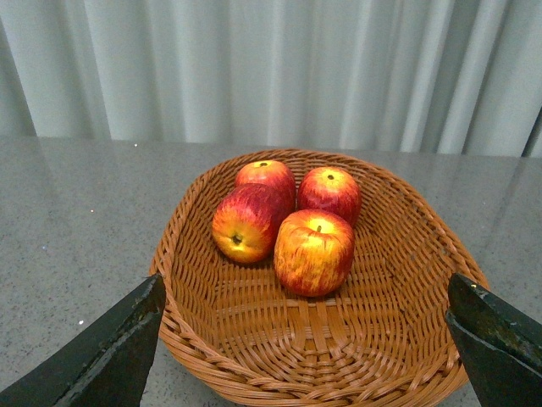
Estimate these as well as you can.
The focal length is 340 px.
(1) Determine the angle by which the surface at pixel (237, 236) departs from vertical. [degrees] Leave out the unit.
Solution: 2
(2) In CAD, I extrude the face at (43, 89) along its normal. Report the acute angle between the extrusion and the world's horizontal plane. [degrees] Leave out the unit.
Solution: 3
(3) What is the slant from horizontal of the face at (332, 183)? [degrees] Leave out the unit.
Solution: 19
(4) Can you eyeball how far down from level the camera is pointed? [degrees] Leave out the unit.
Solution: 29
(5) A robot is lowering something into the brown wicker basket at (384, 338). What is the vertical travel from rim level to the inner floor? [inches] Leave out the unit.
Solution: 2.2
